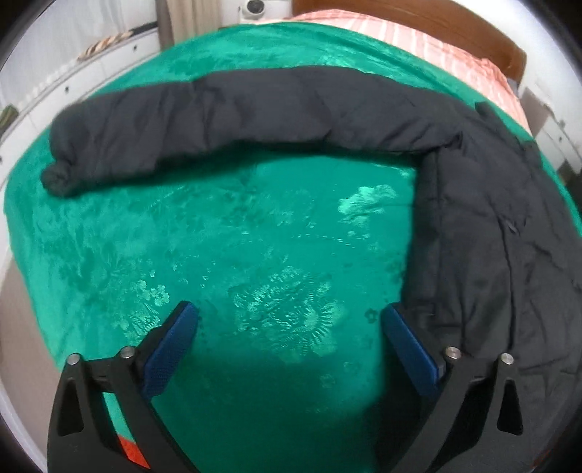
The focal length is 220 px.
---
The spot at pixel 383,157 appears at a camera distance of 18.4 centimeters.
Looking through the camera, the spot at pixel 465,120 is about 22.1 centimeters away.
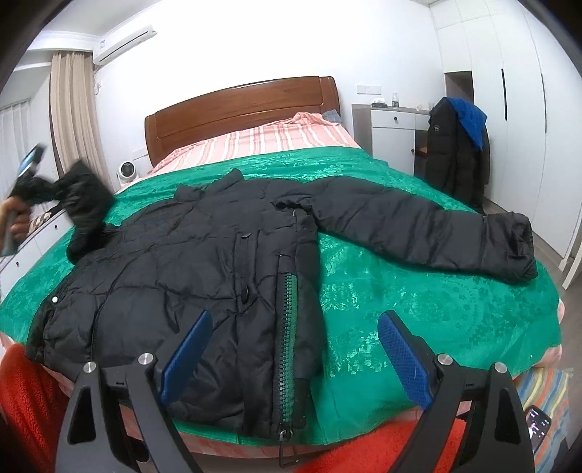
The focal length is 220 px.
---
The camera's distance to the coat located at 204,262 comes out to 25.5 centimeters.
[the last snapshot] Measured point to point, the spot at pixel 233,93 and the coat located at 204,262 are 225.6 centimeters apart.
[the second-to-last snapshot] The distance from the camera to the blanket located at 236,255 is 13.4 centimeters.
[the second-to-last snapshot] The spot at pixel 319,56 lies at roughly 34.5 centimeters from the camera.
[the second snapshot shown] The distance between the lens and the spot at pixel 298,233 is 27.7 centimeters.
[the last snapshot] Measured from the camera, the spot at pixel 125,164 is 198.7 centimeters away.
